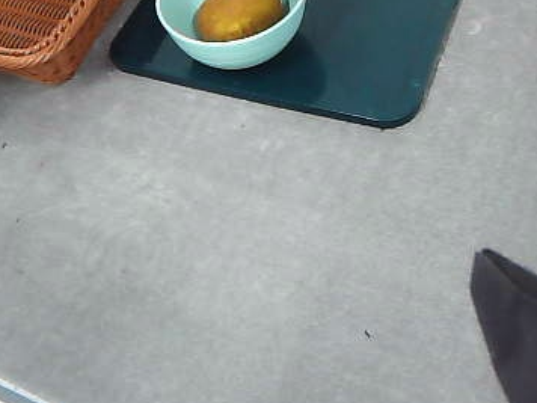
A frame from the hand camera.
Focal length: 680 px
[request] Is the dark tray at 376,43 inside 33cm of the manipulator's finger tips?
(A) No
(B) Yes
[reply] (A) No
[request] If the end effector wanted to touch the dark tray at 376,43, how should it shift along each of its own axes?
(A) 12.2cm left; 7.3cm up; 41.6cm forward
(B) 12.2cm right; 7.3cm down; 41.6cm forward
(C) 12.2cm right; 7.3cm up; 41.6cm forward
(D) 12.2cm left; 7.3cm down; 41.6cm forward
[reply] (B) 12.2cm right; 7.3cm down; 41.6cm forward
